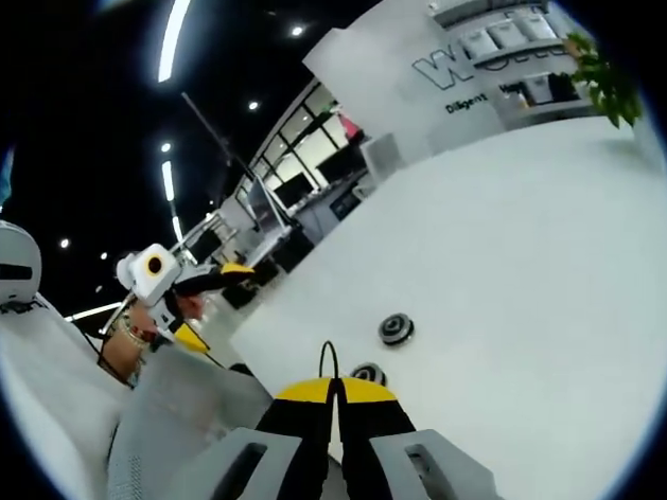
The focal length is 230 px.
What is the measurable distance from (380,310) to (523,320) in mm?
205

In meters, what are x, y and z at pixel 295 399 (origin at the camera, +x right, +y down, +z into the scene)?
(-0.015, 0.057, 0.070)

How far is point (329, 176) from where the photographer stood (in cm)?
387.5

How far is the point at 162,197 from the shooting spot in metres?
3.291

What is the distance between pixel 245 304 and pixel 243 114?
339.6 centimetres

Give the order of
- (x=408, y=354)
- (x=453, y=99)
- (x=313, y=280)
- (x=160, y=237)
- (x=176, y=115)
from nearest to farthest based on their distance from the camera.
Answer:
(x=408, y=354) < (x=313, y=280) < (x=453, y=99) < (x=176, y=115) < (x=160, y=237)

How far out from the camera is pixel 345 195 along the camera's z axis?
2.423 metres

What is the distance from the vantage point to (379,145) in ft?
5.523

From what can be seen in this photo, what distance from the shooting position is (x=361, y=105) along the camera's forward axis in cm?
224.1

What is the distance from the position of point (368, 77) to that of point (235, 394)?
2.846 metres

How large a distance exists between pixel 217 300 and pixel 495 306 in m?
4.319

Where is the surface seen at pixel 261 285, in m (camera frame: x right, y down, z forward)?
(-1.352, 0.653, 4.008)

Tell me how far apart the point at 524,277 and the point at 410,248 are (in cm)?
23.9

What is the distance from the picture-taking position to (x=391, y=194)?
832 millimetres

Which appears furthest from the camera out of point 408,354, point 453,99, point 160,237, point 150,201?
point 160,237

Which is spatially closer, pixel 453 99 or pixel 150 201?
pixel 453 99

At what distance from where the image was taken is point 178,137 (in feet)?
7.885

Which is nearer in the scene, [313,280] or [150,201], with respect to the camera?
[313,280]

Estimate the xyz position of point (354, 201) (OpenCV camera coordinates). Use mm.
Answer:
(236, -543, 2468)

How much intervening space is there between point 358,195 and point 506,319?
6.327 feet

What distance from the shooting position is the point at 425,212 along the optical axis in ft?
1.666

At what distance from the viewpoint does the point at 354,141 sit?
8.167ft

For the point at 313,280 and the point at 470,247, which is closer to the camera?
the point at 470,247
